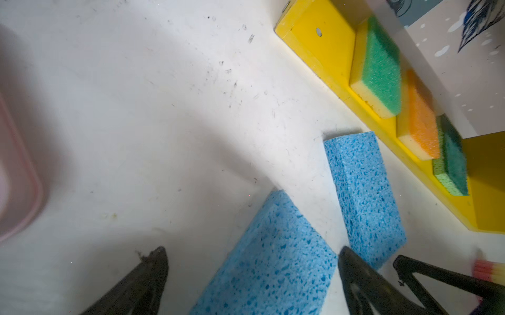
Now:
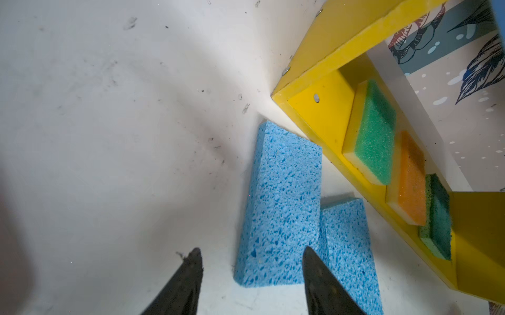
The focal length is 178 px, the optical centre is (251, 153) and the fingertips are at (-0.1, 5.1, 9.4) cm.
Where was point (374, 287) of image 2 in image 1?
[395, 214]
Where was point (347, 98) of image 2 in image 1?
[349, 37]
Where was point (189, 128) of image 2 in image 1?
[199, 49]
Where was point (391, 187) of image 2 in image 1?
[401, 119]
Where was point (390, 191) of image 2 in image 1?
[401, 123]
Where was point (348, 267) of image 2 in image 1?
[367, 192]
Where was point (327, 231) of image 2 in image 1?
[342, 157]
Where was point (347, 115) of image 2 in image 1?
[350, 52]
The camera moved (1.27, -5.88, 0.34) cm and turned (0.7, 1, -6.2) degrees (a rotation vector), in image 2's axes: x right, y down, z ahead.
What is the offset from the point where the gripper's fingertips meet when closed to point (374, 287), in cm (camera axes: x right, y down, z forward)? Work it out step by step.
In image 1: (395, 214)
Lens distortion: small
Corrected for the turn = (395, 214) rotated by (-0.7, -1, 6.2) degrees = (383, 231)
Parallax in y = 231 - 287 = -56 px
Pixels from centre = 231 - 153 = 78 px
Depth = (focal length * move down - pixels from centre * move ahead) / parallax = (178 * (-5.88) - 78 * 0.34) / (-56) = (-1046.64 - 26.52) / (-56) = -1073.16 / (-56) = 19.2 cm
Right of the camera ≈ 13.3 cm
Down from the camera ≈ 13.6 cm
From the fingertips = (right, down, depth) - fingertips = (13.3, 13.6, 19.2) - (-0.1, 5.1, 9.4) = (13.4, 8.5, 9.8) cm
Between the fingers? no
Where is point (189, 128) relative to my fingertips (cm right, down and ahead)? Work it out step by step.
In image 1: (199, 49)
Lens distortion: small
Corrected for the turn = (199, 49) rotated by (-0.7, -1, 6.2) degrees = (207, 46)
Parallax in y = 46 - 128 = -82 px
Pixels from centre = 46 - 153 = -107 px
Depth = (focal length * move down - pixels from centre * move ahead) / parallax = (178 * (-5.88) - (-107) * 0.34) / (-82) = (-1046.64 - (-36.38)) / (-82) = -1010.26 / (-82) = 12.3 cm
Right of the camera = (x - centre x) * depth / focal length = (189 - 251) * 12.3 / 178 = -4.3 cm
Down from the camera = (y - centre y) * depth / focal length = (128 - 153) * 12.3 / 178 = -1.7 cm
From the fingertips = (right, down, depth) - fingertips = (-4.3, -1.7, 12.3) - (-0.1, 5.1, 9.4) = (-4.2, -6.8, 2.9) cm
Between the fingers? no
